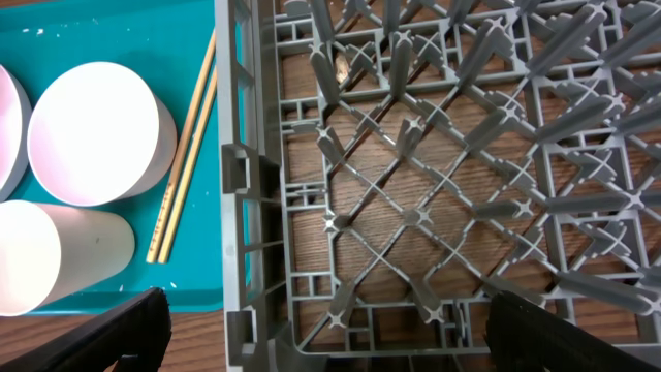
### Would you say the rack at [434, 155] is left or right of the gripper? Answer in a sentence.
In this image, the rack at [434, 155] sits on the gripper's right.

### Forward gap along the tool axis between gripper tips and the rack at [434, 155]? Roughly is fine. Answer in a sentence.
For the fingertips to be even with the rack at [434, 155], the arm must advance 188 mm.

